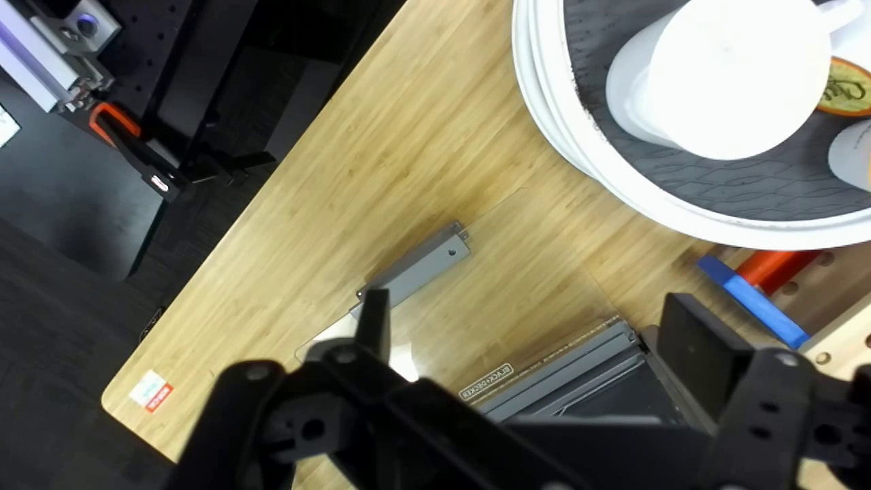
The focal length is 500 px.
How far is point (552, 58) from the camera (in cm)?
28.8
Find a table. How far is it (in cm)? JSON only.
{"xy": [463, 136], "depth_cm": 48.0}
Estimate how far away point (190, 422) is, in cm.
61.1
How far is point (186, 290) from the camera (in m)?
0.55
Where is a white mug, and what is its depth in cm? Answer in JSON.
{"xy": [739, 78], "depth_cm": 21.3}
